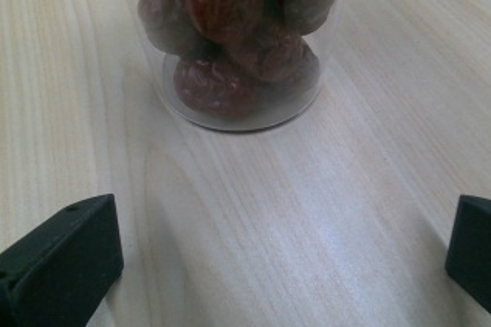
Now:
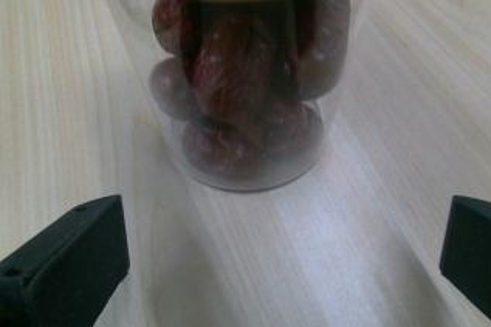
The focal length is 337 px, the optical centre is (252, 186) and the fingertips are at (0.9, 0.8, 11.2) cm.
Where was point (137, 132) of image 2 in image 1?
[127, 80]
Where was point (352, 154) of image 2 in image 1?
[348, 96]
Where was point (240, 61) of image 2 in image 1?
out of view
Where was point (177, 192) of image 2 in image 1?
[170, 135]
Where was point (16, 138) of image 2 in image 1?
out of view
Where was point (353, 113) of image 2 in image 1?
[348, 59]
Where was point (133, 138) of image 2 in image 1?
[124, 85]
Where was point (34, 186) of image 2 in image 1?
[21, 134]
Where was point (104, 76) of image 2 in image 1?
[91, 27]
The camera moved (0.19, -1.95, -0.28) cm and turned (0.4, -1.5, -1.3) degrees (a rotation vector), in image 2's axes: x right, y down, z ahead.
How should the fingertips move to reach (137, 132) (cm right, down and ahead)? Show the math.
Match in image 1: (127, 80)
Lens distortion: small
Without the rotation = (127, 80) rotated by (-0.4, 1.5, 1.3) degrees = (140, 81)
Disparity in y = 81 - 132 = -51 px
Pixels from centre = 81 - 186 = -105 px
Depth = (focal length * move down - pixels from centre * move ahead) / disparity = (337 * (-1.95) - (-105) * (-0.28)) / (-51) = (-657.15 - 29.4) / (-51) = -686.55 / (-51) = 13.5 cm
Right of the camera = (x - centre x) * depth / focal length = (137 - 252) * 13.5 / 337 = -4.6 cm
Down from the camera = (y - centre y) * depth / focal length = (132 - 186) * 13.5 / 337 = -2.2 cm
From the fingertips = (right, down, depth) - fingertips = (-4.6, -2.2, 13.5) - (0.9, 0.8, 11.2) = (-5.5, -3.0, 2.3) cm
If I closed now, would that point be between the fingertips? no
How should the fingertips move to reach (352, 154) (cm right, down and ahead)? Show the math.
Match in image 1: (348, 96)
Lens distortion: small
Without the rotation = (348, 96) rotated by (-0.4, 1.5, 1.3) degrees = (359, 100)
Disparity in y = 100 - 154 = -54 px
Pixels from centre = 100 - 186 = -86 px
Depth = (focal length * move down - pixels from centre * move ahead) / disparity = (337 * (-1.95) - (-86) * (-0.28)) / (-54) = (-657.15 - 24.08) / (-54) = -681.23 / (-54) = 12.6 cm
Right of the camera = (x - centre x) * depth / focal length = (352 - 252) * 12.6 / 337 = 3.7 cm
Down from the camera = (y - centre y) * depth / focal length = (154 - 186) * 12.6 / 337 = -1.2 cm
From the fingertips = (right, down, depth) - fingertips = (3.7, -1.2, 12.6) - (0.9, 0.8, 11.2) = (2.8, -2.0, 1.4) cm
If I closed now, would that point be between the fingertips? no
